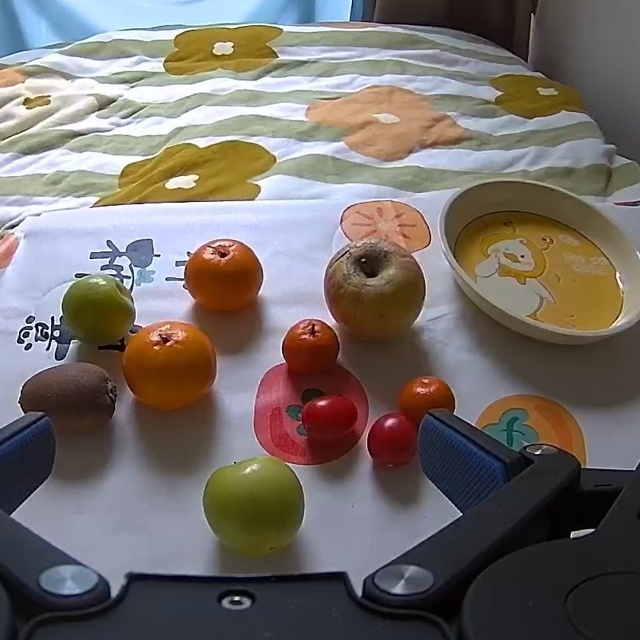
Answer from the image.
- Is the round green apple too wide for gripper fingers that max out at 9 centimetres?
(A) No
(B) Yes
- (A) No
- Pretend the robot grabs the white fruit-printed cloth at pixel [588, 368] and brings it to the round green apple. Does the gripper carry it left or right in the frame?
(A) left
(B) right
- (A) left
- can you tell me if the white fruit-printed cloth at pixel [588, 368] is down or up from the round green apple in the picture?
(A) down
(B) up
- (B) up
